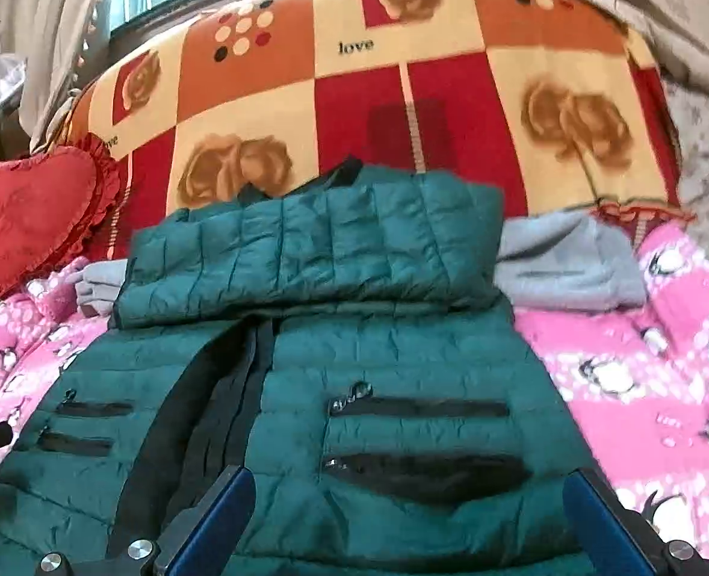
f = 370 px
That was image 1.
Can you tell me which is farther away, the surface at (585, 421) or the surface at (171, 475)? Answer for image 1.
The surface at (585, 421)
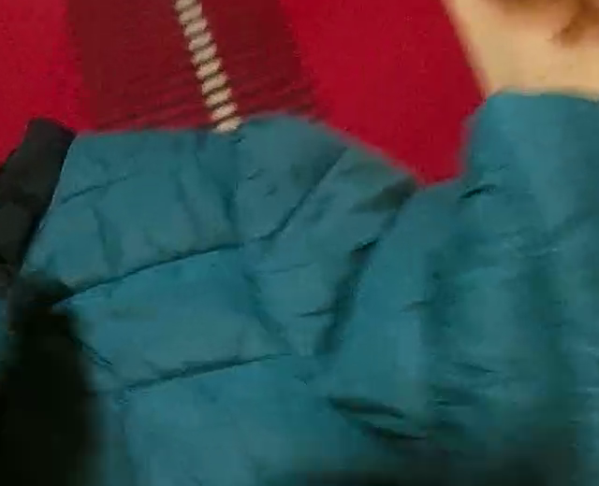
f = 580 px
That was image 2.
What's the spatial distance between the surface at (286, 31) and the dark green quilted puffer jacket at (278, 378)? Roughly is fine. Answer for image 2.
19 cm
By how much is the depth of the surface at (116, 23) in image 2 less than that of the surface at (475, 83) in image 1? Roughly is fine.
18 cm
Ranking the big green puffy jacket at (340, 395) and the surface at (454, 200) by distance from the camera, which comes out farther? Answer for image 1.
The surface at (454, 200)
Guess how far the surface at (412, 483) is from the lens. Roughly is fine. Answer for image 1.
16 cm
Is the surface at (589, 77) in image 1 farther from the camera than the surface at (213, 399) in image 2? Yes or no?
Yes
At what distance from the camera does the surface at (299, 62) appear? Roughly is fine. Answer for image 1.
52 cm
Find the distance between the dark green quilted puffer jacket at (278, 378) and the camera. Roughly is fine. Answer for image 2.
20 cm
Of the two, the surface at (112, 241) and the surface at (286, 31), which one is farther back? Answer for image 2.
The surface at (286, 31)
